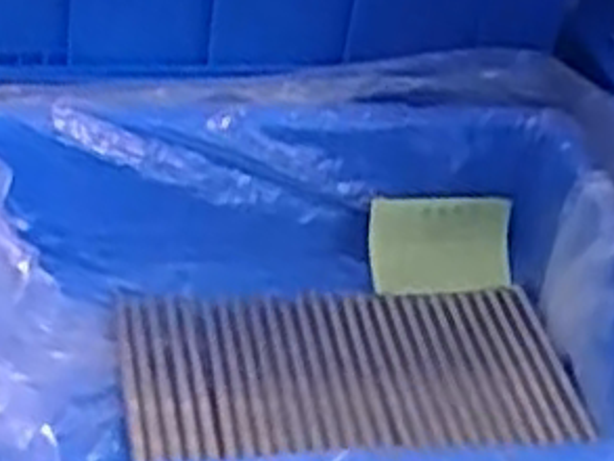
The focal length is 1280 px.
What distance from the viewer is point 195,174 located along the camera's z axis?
31.63 inches

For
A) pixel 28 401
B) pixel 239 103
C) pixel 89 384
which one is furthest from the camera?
pixel 239 103

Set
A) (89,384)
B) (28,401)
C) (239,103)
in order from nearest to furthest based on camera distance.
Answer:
(28,401), (89,384), (239,103)

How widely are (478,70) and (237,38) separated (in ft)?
0.55

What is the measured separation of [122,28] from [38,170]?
0.364ft

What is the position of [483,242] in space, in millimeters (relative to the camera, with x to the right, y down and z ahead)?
(116, 7, 856)

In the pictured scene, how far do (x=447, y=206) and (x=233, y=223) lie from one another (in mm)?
142

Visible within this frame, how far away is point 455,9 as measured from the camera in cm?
83.5

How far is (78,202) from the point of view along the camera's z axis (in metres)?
0.79

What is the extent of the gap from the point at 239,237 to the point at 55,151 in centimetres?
13.9

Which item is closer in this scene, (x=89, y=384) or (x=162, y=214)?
(x=89, y=384)

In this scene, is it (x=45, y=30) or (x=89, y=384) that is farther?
(x=45, y=30)

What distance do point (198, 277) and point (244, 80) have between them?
131mm

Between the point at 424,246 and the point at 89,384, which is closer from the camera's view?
the point at 89,384

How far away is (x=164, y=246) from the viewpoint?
82.2 centimetres

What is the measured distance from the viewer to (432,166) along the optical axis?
84.5 centimetres

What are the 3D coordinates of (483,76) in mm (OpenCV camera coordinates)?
(119, -104, 870)

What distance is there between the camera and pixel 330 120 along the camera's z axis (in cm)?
80.7

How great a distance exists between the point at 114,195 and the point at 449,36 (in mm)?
246

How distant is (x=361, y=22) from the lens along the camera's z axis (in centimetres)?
82.8

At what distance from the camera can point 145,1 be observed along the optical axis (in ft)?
2.61

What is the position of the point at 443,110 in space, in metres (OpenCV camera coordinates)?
(0.090, -0.080, 0.851)

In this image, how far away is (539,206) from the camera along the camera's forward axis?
841mm
